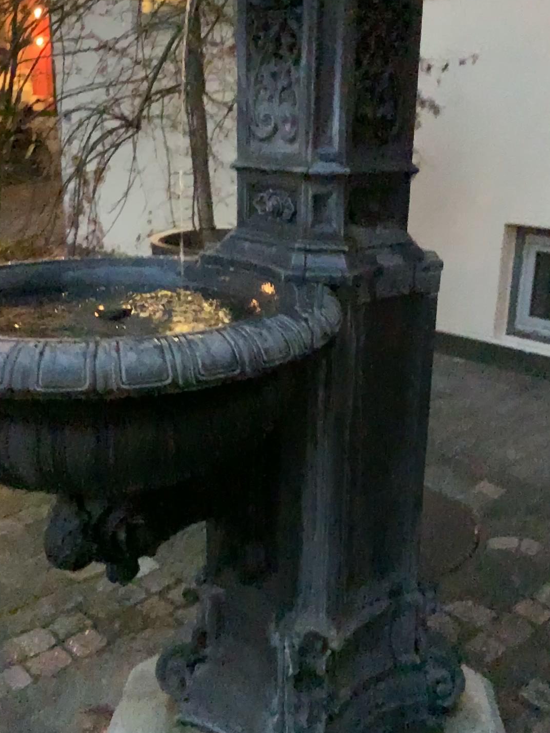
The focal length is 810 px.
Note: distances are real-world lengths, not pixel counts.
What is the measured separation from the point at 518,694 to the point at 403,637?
16.1 inches

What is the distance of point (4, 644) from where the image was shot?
2038 millimetres

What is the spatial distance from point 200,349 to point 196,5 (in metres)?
1.82

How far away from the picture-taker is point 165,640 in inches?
75.0

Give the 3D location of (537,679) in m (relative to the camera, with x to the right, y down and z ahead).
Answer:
(0.60, 0.72, 1.84)

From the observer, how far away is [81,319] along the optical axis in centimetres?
134

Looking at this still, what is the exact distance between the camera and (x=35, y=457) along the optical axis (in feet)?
3.21

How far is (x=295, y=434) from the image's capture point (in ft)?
4.28

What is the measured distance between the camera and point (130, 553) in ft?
4.08

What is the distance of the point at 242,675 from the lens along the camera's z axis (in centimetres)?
157

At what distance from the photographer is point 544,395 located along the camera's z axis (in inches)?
141

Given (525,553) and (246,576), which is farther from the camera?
(525,553)

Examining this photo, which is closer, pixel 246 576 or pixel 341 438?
pixel 341 438

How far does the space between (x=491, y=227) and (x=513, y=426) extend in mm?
1141

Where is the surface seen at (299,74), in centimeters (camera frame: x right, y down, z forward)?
(4, -44, 124)

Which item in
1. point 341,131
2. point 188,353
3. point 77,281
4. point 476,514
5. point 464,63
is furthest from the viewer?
point 464,63

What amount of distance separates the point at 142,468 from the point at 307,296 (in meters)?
0.33

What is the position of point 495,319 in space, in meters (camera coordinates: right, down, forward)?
(1.10, -0.23, 4.03)

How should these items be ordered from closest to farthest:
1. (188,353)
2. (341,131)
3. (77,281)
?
(188,353), (341,131), (77,281)

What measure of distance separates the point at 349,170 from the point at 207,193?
53.4 inches

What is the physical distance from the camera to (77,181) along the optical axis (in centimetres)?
267

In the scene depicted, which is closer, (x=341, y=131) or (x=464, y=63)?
(x=341, y=131)

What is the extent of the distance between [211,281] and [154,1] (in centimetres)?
162
